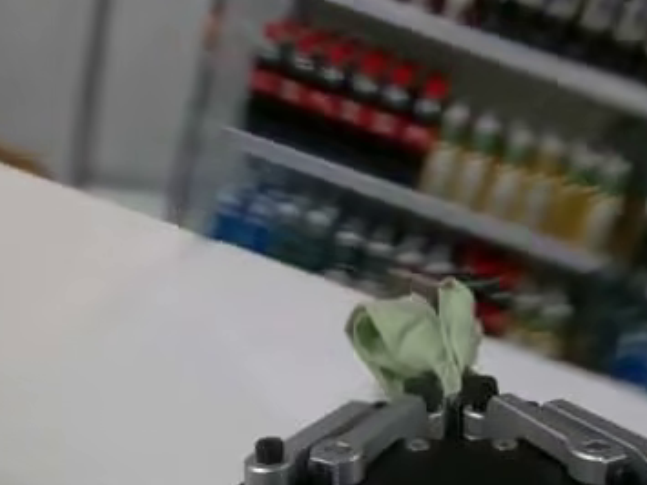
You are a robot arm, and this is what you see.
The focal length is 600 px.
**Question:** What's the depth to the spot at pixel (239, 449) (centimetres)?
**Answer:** 41.8 centimetres

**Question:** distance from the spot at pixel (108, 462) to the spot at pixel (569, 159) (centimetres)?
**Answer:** 113.9 centimetres

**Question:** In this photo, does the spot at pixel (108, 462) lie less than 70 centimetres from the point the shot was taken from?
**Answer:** Yes

